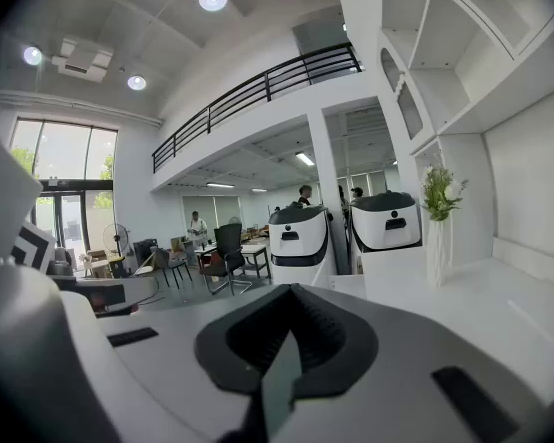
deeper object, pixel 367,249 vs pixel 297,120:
pixel 297,120
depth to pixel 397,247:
0.9 meters
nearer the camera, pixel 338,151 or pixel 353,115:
pixel 353,115
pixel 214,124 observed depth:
2.7 meters
